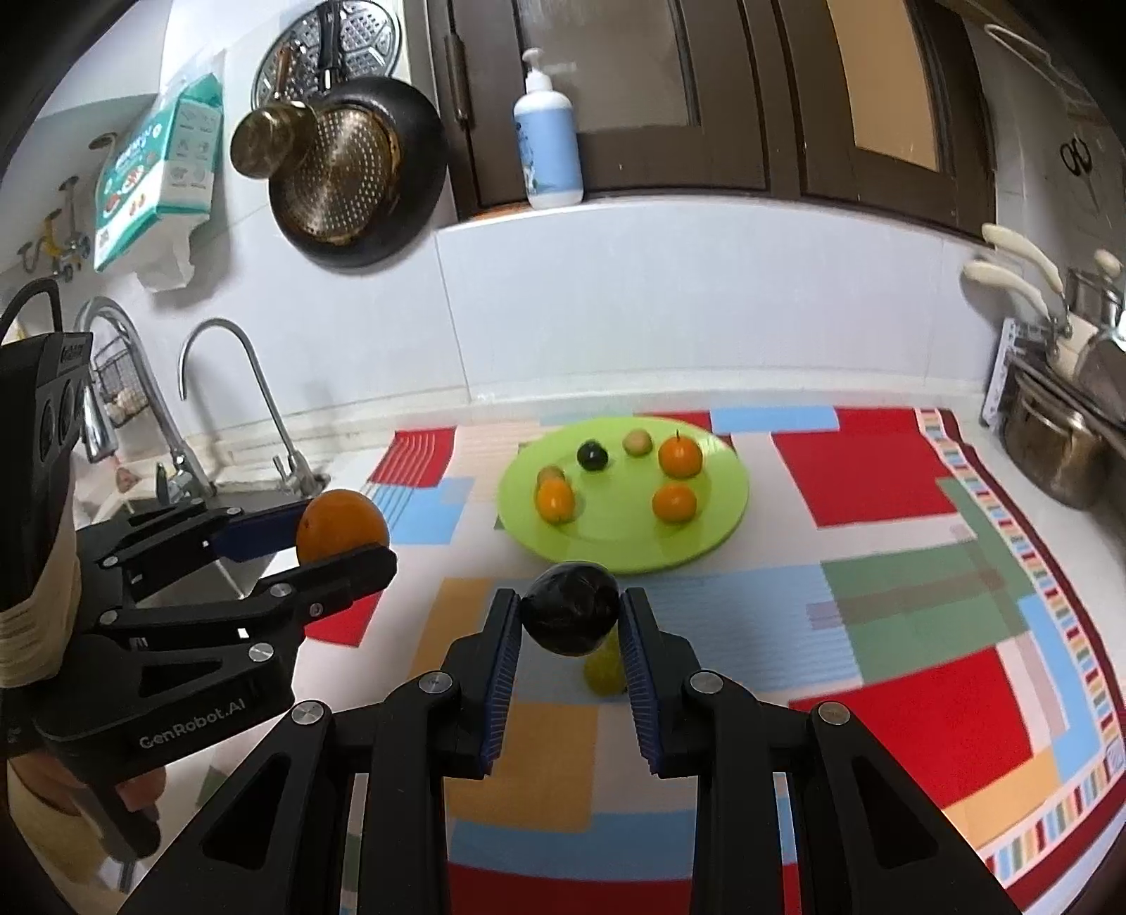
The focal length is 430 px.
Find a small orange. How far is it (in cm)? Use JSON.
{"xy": [338, 522], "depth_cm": 13.6}
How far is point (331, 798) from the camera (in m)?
0.051
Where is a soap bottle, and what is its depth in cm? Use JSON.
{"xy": [545, 115], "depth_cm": 30.5}
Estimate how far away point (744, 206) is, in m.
0.339
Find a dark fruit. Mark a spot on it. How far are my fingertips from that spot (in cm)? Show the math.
Where the fingertips would meet: at (572, 603), depth ≈ 12.9 cm
Dark fruit: at (568, 608), depth ≈ 10.6 cm
Forward = object depth − fingertip depth = 10.6 − 12.9 = -2.3 cm
Right of the fingertips ≈ -0.1 cm
Down from the fingertips ≈ -0.5 cm
Straight-line distance = √(forward² + right² + down²) = √((-2.3)² + (-0.1)² + (-0.5)²) = 2.4 cm
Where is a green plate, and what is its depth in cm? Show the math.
Location: (616, 532)
Edge pixels: (497, 498), (748, 491)
Span in the image = √((748 − 497)² + (498 − 491)²) = 251 px
Actual span ≈ 21.4 cm
Distance = focal length × actual span / span in the image = 430 × 21.4 / 251 = 36.7 cm
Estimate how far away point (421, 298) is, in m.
0.428
